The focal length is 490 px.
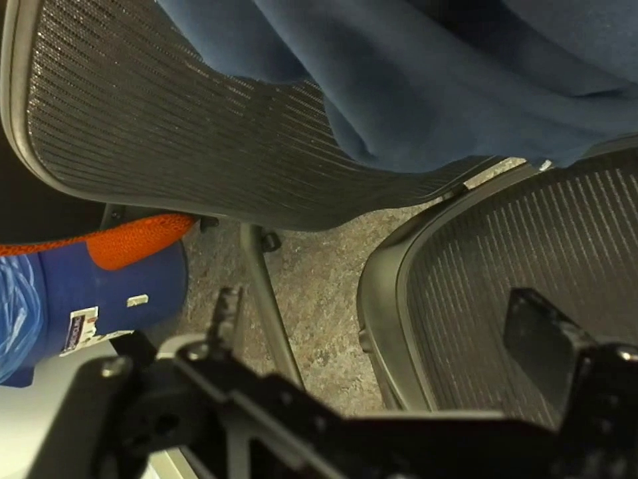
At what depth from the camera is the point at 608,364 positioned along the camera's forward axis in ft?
0.373

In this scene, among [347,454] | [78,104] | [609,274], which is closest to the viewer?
[347,454]

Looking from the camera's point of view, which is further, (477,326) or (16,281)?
(16,281)

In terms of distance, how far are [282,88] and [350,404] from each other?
3.654 ft

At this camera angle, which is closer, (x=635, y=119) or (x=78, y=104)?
(x=635, y=119)

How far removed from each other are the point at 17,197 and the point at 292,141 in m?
0.493

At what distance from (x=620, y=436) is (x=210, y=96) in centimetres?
35.5

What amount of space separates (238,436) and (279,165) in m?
0.395

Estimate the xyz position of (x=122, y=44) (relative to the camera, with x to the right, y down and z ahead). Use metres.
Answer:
(-0.135, -0.134, 0.325)

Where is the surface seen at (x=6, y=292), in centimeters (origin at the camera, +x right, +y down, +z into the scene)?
(-80.9, 13.7, 120.3)

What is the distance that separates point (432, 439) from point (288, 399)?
1.08 inches

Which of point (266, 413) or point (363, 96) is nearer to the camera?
point (266, 413)

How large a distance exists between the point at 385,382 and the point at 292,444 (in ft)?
2.222

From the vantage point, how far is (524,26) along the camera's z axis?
22.0 centimetres

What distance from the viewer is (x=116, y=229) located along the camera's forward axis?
2.916 ft

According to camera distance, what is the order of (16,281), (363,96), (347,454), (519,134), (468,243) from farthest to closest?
(16,281) → (468,243) → (519,134) → (363,96) → (347,454)

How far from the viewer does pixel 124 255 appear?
109.5 cm

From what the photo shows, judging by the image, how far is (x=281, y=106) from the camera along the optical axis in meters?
0.407

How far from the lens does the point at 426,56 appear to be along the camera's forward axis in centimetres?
22.9

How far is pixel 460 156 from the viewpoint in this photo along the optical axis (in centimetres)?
34.5

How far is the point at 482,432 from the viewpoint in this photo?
94 millimetres

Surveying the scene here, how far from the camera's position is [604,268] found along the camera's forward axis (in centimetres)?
58.6

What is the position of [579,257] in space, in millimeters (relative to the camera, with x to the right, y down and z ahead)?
(305, 21, 603)
